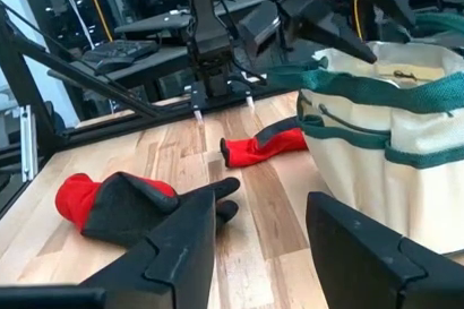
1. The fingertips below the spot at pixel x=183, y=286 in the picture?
no
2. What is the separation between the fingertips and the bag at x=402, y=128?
approximately 6.0 in
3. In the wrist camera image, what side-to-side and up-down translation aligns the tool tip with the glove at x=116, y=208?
5.7 in to the left, then 6.5 in down
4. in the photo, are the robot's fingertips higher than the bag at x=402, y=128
no
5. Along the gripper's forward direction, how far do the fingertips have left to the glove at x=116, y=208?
approximately 10.8 in
